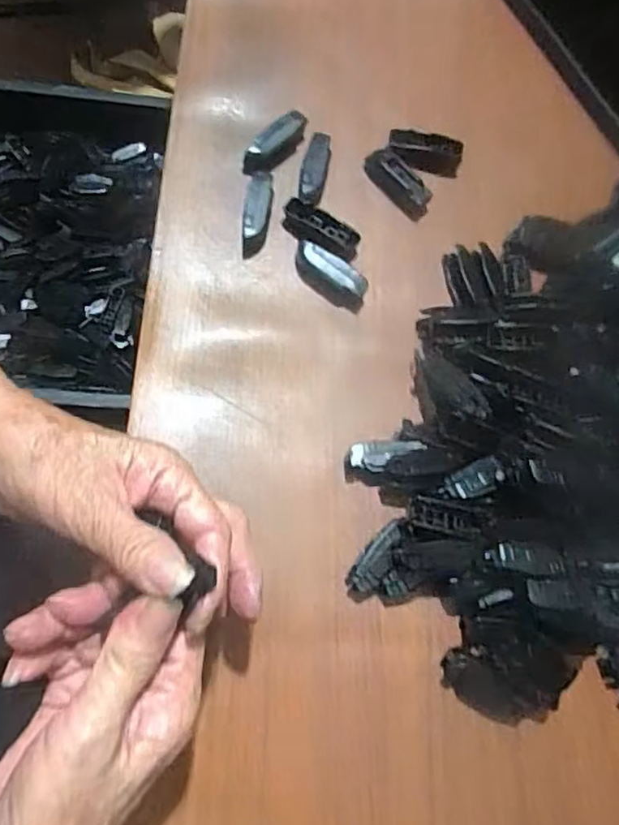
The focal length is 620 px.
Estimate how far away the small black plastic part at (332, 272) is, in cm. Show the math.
Edges: (295, 254), (365, 298)
Real size ≈ 5.5 cm
Size in the image = √((365 - 295)² + (298 - 254)²) = 83 px
Distance = focal length · real size / size in the image = 620 · 5.5 / 83 = 41.1 cm
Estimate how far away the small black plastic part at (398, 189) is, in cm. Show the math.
Edges: (370, 154), (427, 211)
Real size ≈ 5.8 cm
Size in the image = √((427 - 370)² + (211 - 154)²) = 81 px
Distance = focal length · real size / size in the image = 620 · 5.8 / 81 = 44.4 cm
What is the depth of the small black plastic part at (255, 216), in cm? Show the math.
Edges: (261, 172), (249, 259)
Real size ≈ 6.0 cm
Size in the image = √((261 - 249)² + (259 - 172)²) = 88 px
Distance = focal length · real size / size in the image = 620 · 6.0 / 88 = 42.3 cm
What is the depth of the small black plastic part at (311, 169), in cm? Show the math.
Edges: (322, 133), (307, 204)
Real size ≈ 5.2 cm
Size in the image = √((322 - 307)² + (204 - 133)²) = 73 px
Distance = focal length · real size / size in the image = 620 · 5.2 / 73 = 44.2 cm
